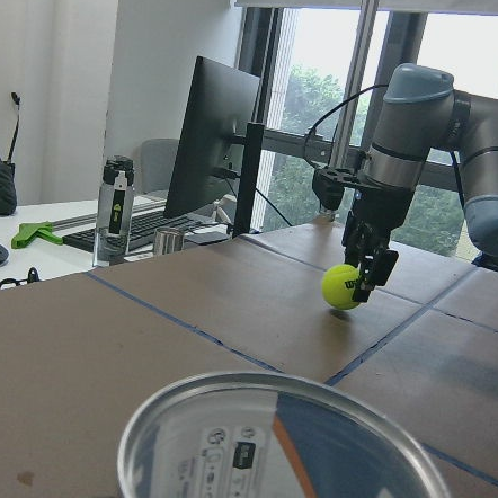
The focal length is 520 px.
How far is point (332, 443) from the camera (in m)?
0.475
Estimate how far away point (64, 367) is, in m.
0.527
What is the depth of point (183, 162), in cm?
101.8
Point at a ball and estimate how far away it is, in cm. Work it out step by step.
Position in the image: (339, 278)
Opposite edges: (340, 264), (340, 309)
Span in the image = 309 - 264 = 45 px
Physical span ≈ 6.7 cm
Depth = focal length · physical span / span in the image = 520 · 6.7 / 45 = 77.4 cm
